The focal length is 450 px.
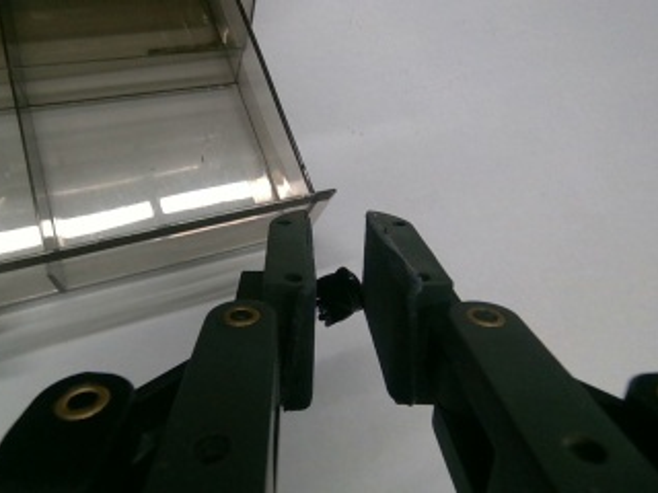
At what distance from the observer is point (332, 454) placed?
0.430 ft

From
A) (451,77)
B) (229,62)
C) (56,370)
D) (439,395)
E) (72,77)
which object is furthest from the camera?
(451,77)

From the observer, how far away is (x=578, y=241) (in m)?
0.19

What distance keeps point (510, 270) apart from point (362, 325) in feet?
0.22

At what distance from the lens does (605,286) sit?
187mm

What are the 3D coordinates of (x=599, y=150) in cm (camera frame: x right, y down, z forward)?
(13.0, -4.6, 22.0)

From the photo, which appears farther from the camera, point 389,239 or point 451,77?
point 451,77

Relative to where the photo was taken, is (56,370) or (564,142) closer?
(56,370)

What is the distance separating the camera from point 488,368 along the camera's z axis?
0.06 metres

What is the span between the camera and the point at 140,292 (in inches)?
5.22

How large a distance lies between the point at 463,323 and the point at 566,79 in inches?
8.40

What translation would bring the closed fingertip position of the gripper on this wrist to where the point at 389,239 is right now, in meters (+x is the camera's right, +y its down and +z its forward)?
(0.009, -0.004, -0.016)

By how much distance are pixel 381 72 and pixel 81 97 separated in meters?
0.12

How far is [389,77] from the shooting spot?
198 millimetres

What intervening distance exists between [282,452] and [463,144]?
142 millimetres

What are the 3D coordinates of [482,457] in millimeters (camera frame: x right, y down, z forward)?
(22, 31, 66)

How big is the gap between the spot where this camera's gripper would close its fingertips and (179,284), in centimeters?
5.7

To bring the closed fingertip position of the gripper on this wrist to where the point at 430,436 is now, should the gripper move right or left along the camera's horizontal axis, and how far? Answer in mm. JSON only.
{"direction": "right", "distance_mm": 28}

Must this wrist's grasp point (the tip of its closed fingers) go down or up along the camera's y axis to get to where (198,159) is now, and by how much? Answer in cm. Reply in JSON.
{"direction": "up", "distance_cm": 3.3}

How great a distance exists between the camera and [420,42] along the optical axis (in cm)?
21.3

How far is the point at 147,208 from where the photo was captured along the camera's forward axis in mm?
143

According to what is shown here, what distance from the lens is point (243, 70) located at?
0.573 ft

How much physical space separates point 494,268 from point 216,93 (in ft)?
0.41

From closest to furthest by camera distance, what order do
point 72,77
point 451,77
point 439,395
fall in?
point 439,395, point 72,77, point 451,77

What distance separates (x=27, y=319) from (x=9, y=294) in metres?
0.01

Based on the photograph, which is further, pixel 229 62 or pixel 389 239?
pixel 229 62

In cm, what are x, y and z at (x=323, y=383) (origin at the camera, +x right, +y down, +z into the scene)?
(-0.2, 4.2, 13.8)
